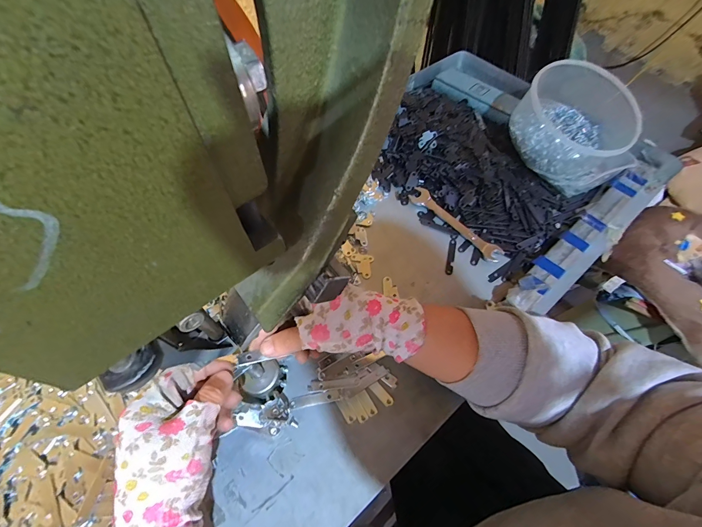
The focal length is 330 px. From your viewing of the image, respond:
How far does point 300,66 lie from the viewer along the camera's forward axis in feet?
0.40

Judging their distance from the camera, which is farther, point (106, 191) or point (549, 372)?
point (549, 372)

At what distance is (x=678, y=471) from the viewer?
0.712ft

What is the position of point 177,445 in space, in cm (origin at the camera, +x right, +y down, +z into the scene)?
(-11.9, 12.4, 22.4)

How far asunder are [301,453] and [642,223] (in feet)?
3.05

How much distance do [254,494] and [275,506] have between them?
0.02 metres

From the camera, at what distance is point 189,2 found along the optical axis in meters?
0.07

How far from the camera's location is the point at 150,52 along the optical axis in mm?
67

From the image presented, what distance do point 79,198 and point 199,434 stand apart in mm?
213

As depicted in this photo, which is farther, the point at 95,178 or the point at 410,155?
the point at 410,155

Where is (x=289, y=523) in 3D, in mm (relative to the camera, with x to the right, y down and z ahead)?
(-52, 222, 280)

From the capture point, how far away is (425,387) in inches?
13.10

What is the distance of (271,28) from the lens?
107mm

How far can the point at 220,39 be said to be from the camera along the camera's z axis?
7.7cm

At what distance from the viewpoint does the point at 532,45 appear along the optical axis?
157.2 centimetres

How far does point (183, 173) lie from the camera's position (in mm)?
90

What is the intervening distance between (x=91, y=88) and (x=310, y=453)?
32.3 cm

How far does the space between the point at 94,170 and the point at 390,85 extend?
3.72 inches

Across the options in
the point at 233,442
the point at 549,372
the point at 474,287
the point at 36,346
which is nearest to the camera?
the point at 36,346

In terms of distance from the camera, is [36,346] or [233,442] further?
[233,442]

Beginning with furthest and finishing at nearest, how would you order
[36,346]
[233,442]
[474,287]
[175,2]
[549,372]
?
[474,287] > [233,442] > [549,372] > [36,346] > [175,2]

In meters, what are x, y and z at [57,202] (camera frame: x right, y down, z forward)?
(-0.066, -0.014, 0.074)

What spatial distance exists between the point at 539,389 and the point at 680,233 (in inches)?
31.99
